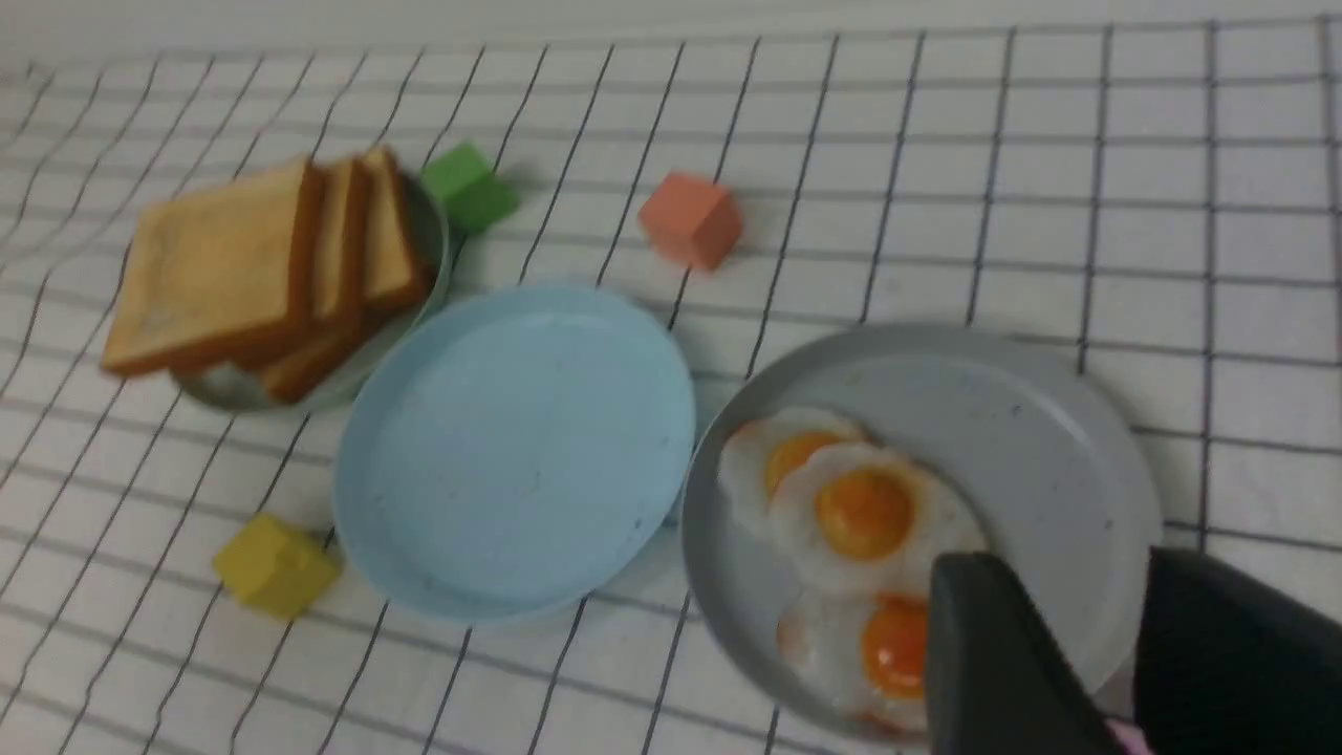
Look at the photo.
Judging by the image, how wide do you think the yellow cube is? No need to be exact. About 0.05 metres.
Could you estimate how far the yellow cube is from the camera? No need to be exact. About 0.44 metres.
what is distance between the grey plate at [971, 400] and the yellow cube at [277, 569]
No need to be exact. About 0.32 metres.
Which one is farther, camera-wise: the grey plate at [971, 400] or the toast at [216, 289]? The toast.
